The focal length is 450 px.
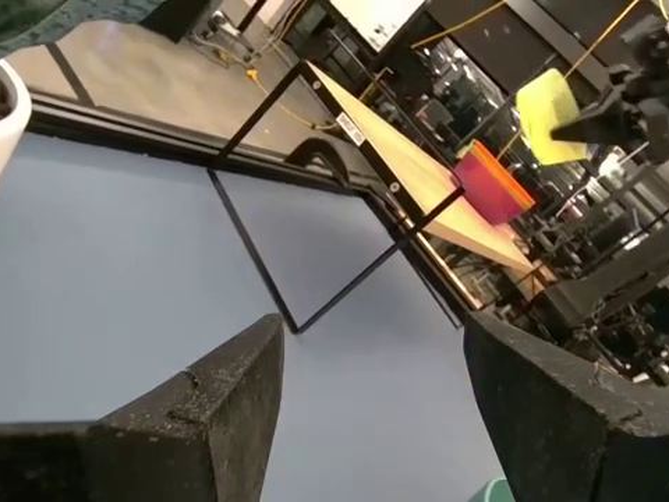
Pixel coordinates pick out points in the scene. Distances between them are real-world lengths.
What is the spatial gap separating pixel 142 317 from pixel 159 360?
1.30 inches

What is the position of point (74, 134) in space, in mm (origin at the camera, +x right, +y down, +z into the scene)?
(-208, -93, 358)

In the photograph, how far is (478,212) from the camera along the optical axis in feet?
2.120

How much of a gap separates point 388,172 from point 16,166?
0.858ft

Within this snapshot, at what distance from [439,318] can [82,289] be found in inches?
22.36

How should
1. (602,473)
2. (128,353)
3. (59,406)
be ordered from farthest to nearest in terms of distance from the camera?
(128,353), (59,406), (602,473)

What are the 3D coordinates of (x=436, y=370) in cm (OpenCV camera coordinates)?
(13.2, 15.4, 58.0)

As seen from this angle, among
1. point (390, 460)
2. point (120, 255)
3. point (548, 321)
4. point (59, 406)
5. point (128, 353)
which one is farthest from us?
point (548, 321)

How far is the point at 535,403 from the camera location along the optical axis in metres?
0.075

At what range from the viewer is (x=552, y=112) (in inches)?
20.82

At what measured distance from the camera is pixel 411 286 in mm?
735

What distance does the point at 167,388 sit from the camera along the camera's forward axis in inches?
2.65

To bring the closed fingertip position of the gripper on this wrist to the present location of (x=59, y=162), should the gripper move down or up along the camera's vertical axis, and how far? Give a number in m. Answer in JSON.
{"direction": "up", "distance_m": 0.086}

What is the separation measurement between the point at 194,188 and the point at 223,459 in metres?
0.417

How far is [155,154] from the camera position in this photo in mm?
430

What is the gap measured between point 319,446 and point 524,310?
0.529 m

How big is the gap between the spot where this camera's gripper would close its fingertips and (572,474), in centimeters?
5.2

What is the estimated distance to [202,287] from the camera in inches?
14.07

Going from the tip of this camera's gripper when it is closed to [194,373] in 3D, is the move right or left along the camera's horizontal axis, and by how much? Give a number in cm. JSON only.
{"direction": "left", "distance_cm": 3.3}

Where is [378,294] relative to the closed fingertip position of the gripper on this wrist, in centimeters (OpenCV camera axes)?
(4.9, 3.9, 50.3)

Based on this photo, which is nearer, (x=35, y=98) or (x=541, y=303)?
(x=35, y=98)

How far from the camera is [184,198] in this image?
1.395ft

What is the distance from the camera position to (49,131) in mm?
342

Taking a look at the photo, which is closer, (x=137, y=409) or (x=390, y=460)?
(x=137, y=409)

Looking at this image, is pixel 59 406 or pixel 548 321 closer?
pixel 59 406

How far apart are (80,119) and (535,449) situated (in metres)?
0.391

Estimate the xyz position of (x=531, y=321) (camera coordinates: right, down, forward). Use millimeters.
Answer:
(322, 115, 732)
